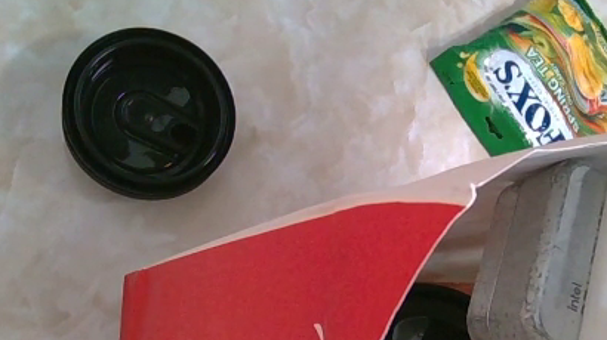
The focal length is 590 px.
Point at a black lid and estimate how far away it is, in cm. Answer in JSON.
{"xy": [148, 114], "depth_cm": 32.3}
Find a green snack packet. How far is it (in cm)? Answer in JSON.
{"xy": [544, 79], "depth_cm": 42.5}
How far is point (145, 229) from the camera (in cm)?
33.1
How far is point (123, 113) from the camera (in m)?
0.32
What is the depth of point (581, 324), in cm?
10.6
